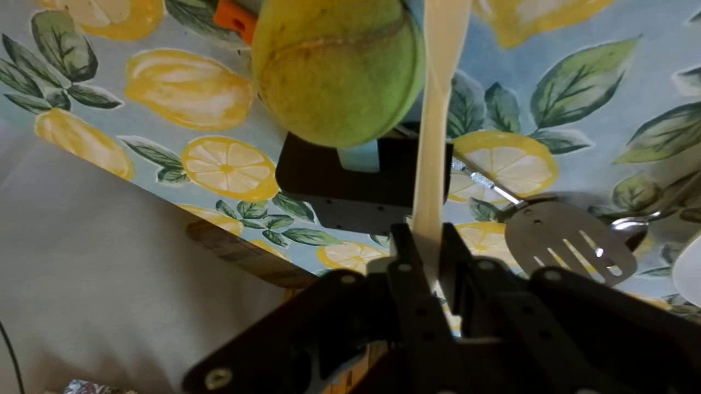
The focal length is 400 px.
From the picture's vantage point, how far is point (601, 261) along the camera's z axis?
28.1 cm

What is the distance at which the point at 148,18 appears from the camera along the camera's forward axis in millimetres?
206

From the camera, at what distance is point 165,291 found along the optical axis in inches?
50.17

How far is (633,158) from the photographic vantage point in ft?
0.750

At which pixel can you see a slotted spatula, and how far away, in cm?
(570,241), 27.8 cm

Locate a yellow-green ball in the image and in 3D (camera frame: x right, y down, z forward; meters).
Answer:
(339,70), at (-0.004, -0.042, 0.131)

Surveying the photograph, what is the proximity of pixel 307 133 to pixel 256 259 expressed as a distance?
111.2 cm

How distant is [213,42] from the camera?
0.695 ft

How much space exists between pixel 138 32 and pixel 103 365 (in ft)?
3.926

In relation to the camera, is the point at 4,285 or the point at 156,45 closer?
the point at 156,45

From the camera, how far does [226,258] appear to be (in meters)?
1.241

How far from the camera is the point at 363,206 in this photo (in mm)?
223

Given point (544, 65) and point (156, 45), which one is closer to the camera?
point (544, 65)

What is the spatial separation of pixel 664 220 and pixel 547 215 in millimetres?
76

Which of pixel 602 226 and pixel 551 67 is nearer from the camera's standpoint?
pixel 551 67

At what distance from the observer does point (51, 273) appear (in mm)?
1091

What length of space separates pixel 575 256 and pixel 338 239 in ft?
0.628

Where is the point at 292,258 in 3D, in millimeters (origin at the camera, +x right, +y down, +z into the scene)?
(-65, 62, 423)

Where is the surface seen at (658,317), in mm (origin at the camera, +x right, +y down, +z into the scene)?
(77, 30, 101)
